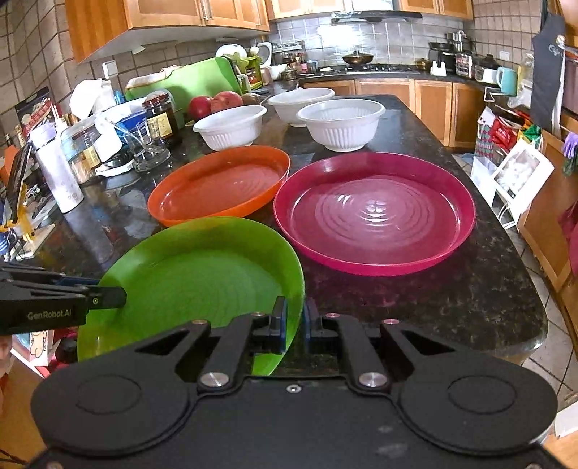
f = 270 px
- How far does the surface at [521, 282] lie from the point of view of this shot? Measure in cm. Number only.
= 15.4
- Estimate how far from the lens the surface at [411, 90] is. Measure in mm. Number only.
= 2177
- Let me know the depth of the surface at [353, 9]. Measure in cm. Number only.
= 194.9
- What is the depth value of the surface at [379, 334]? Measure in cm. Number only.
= 8.3
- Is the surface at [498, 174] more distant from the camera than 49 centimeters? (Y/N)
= Y
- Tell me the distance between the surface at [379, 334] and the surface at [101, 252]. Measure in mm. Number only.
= 333
